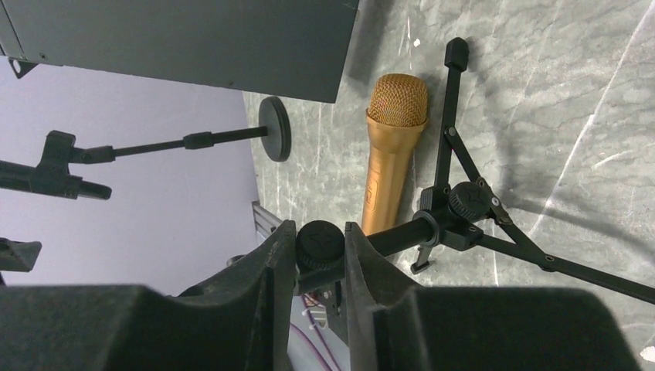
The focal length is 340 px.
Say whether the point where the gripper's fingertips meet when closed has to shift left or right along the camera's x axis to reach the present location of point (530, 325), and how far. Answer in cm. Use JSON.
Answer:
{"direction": "right", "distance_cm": 2.4}

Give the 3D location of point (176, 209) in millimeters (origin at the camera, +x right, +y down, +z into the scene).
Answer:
(-339, 54, 720)

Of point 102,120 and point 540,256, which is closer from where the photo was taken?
point 540,256

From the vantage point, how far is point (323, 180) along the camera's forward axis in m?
0.462

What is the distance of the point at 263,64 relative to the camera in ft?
0.986

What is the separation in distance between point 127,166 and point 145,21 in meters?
0.481

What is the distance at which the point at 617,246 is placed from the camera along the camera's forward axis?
17.6 cm

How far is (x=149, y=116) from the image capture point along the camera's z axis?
666mm

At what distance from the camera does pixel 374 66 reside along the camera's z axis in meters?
0.320

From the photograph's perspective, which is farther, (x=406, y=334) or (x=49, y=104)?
(x=49, y=104)

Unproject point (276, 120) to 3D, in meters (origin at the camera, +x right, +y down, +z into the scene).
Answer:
(-0.090, -0.099, 0.526)

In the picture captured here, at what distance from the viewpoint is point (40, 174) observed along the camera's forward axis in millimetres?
411

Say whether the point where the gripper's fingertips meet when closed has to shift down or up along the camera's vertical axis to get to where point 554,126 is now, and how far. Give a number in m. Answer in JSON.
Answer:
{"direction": "up", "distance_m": 0.052}

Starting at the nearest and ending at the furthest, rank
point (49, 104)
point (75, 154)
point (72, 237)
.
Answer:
point (75, 154) < point (49, 104) < point (72, 237)

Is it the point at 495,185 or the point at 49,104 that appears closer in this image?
the point at 495,185

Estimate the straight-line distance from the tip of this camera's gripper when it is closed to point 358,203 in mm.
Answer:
248

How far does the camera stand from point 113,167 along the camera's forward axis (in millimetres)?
651

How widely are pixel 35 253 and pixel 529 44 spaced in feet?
1.206

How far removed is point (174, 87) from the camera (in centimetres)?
67.9

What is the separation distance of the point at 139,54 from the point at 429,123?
9.99 inches

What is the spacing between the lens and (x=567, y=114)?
18.4 cm

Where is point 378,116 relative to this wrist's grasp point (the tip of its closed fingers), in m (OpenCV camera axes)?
(0.040, -0.070, 0.106)

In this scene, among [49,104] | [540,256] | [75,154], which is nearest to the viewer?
[540,256]

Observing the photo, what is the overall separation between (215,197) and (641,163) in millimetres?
728

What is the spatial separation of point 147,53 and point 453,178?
27.7 cm

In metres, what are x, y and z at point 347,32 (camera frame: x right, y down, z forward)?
(0.012, -0.130, 0.287)

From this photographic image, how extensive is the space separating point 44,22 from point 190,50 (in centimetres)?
11.0
